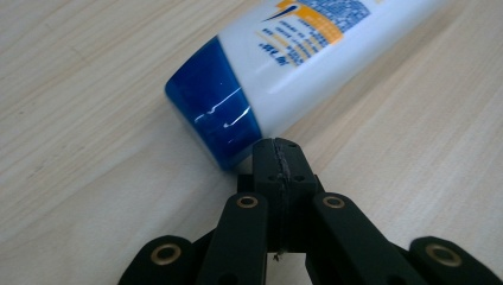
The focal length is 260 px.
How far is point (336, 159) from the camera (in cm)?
12.4
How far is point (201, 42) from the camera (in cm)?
14.8
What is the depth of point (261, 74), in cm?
10.0
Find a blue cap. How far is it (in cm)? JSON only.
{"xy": [204, 93], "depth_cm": 10.0}
